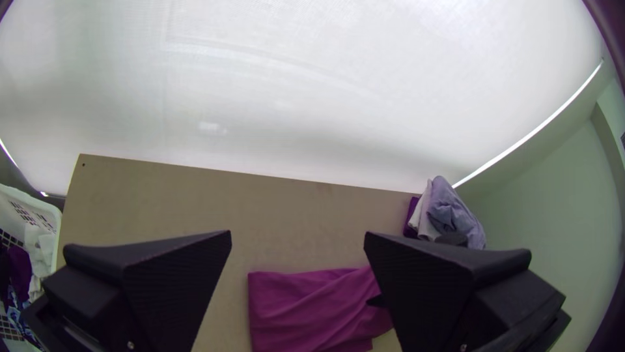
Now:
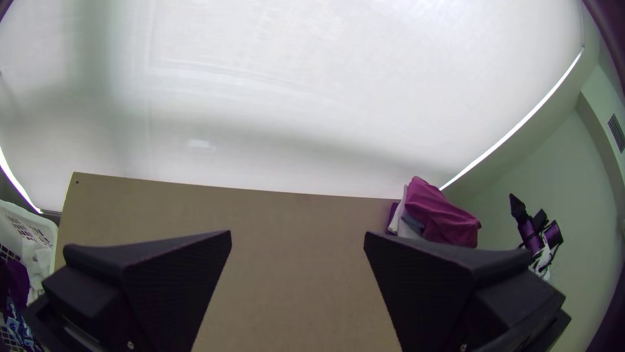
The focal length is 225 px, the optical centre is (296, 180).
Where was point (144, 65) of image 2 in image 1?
[155, 38]
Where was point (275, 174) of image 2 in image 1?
[292, 161]
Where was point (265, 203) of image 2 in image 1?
[282, 191]
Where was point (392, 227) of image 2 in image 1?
[412, 222]
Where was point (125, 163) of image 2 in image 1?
[133, 145]
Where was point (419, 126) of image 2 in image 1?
[444, 120]
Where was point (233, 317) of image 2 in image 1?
[244, 314]
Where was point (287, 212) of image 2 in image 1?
[305, 203]
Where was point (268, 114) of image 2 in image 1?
[291, 97]
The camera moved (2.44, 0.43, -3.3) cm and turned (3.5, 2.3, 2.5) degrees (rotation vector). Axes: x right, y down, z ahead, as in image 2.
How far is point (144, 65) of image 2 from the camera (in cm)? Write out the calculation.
In image 1: (155, 38)
Lens distortion: too large to triangulate
Depth by eye ≈ 26.3 cm
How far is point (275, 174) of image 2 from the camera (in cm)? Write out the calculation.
In image 1: (292, 161)
Lens distortion: small
Without the rotation = (292, 161) rotated by (-3.5, -2.3, -2.5) degrees = (282, 175)
Parallax in x = 282 - 275 = 7 px, too small to triangulate
Depth by eye ≈ 59.5 cm
